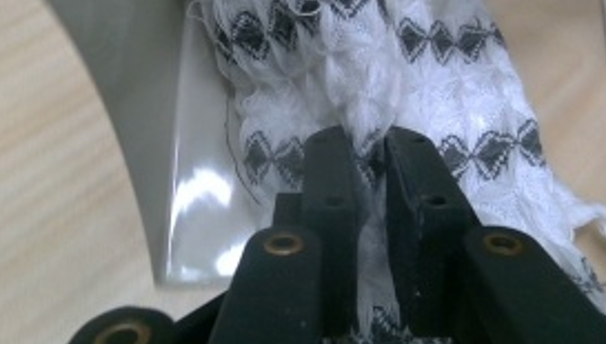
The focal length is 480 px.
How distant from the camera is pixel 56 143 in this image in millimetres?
132

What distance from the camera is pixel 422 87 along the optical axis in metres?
0.109

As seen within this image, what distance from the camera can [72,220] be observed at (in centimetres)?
12.4

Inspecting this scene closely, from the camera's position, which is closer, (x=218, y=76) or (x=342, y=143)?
(x=342, y=143)

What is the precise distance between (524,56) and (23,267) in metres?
0.151

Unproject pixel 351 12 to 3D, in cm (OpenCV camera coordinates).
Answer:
(1.0, -3.3, 9.6)

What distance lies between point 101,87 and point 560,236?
9.8 cm

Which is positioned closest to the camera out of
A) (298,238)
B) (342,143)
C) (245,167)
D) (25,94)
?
(298,238)

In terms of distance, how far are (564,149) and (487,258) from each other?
3.38 inches

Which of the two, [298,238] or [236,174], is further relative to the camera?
[236,174]

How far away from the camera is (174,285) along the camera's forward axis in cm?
11.8

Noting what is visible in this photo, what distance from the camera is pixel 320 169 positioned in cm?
8.4

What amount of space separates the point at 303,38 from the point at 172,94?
0.159ft

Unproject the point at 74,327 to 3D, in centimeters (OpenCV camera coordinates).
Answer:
(-5.2, 3.5, 11.4)

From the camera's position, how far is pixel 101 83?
90 mm

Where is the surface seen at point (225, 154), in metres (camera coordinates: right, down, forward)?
(-0.021, -0.005, 0.130)

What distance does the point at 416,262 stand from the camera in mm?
74

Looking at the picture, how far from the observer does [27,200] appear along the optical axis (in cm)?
12.6

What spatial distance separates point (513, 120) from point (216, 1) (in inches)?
2.89

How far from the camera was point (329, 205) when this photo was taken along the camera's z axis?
2.93 inches

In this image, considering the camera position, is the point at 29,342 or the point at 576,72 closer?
the point at 29,342

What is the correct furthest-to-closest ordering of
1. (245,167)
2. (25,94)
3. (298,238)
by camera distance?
(25,94), (245,167), (298,238)

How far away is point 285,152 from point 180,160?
3.8 centimetres
